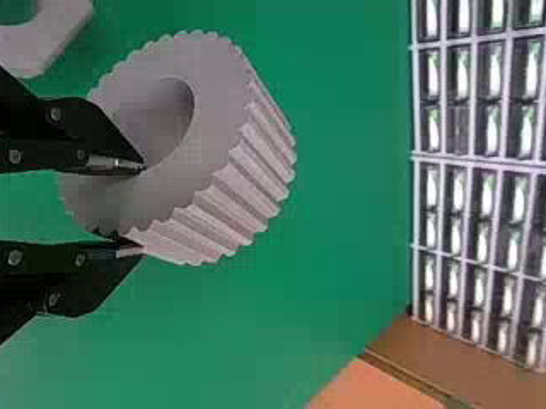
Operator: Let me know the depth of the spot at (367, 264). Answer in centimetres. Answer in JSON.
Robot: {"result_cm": 56.6}
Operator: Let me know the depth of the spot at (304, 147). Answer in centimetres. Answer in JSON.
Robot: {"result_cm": 43.0}
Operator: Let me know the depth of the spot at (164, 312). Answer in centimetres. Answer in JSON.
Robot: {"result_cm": 34.2}
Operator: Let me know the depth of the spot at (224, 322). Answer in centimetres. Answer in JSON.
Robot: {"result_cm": 39.3}
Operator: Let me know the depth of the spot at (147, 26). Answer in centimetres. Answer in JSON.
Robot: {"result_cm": 29.4}
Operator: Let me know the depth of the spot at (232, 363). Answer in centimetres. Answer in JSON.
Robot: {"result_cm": 41.0}
